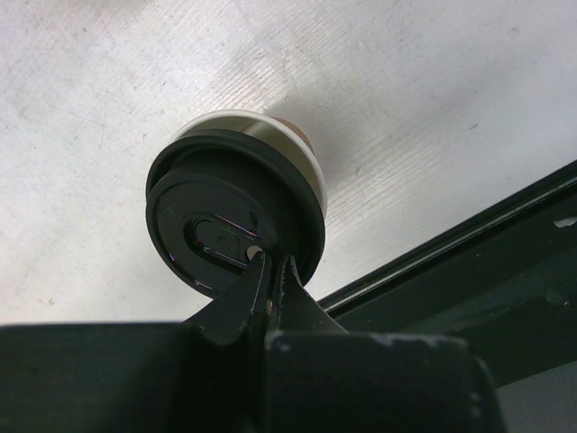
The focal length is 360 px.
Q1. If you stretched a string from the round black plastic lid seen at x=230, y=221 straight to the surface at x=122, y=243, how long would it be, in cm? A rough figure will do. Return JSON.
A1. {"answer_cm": 20}

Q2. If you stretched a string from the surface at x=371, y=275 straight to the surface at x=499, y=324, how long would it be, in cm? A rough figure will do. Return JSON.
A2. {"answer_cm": 11}

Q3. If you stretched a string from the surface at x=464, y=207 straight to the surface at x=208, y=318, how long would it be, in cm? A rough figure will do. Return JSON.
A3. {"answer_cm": 23}

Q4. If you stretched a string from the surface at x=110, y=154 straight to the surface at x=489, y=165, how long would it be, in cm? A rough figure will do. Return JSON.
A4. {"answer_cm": 28}

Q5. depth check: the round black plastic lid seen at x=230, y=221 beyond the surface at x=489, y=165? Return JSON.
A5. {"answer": false}

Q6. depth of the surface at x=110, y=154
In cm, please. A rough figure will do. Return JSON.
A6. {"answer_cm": 28}

